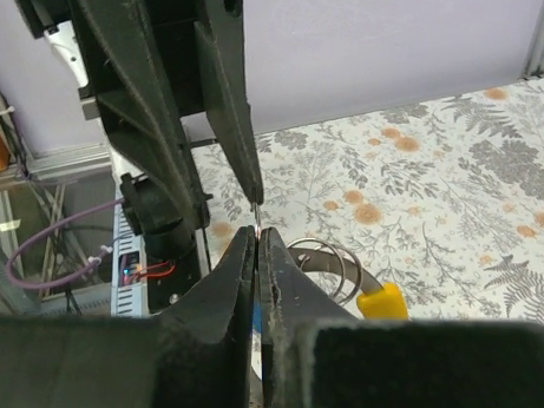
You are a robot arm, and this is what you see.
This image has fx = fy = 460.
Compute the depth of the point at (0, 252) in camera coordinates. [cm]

67.3 cm.

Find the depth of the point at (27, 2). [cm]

Looks like 48.0 cm.

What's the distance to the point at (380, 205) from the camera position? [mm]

The camera is 680 mm from the point at (380, 205).

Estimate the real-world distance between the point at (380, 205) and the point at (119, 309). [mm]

Straight line: 386 mm.

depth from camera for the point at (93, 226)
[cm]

Approximately 70.3 cm.

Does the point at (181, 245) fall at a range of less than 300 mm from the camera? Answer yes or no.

no

